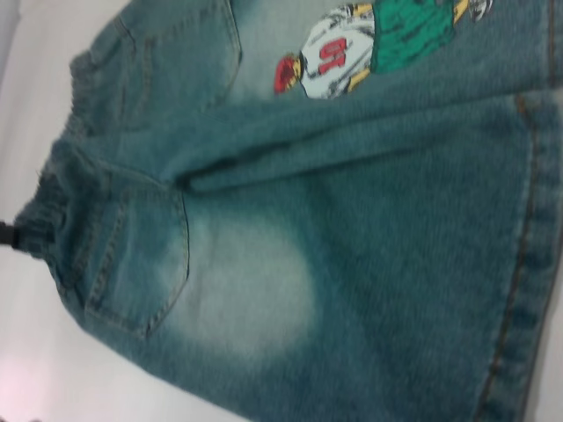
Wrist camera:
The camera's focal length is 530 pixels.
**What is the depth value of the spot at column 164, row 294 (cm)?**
Approximately 40.9 centimetres.

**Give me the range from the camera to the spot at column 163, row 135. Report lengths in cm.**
Approximately 40.1 centimetres.

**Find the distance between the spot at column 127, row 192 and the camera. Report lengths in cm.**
Approximately 48.6 centimetres.

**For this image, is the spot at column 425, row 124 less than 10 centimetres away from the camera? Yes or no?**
No.

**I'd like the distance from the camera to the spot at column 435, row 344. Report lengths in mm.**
Approximately 243 millimetres.

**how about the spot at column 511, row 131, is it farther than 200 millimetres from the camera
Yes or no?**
Yes.

